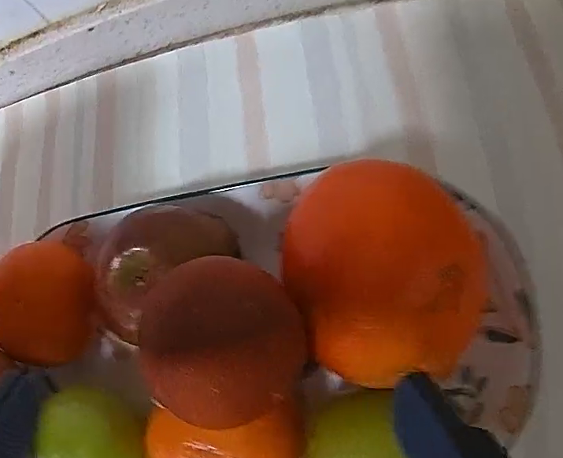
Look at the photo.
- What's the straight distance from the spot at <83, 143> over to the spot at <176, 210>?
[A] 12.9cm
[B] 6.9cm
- A
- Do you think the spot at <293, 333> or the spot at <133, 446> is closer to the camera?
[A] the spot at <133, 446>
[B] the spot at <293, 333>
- B
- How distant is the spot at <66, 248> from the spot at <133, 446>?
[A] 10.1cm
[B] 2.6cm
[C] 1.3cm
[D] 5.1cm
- A
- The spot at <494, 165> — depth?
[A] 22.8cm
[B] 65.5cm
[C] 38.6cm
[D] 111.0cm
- A
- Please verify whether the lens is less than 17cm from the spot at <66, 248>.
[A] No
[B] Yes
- A
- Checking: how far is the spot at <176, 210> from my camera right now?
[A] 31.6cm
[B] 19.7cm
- B
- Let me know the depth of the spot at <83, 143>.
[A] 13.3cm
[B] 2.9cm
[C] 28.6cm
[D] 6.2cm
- C
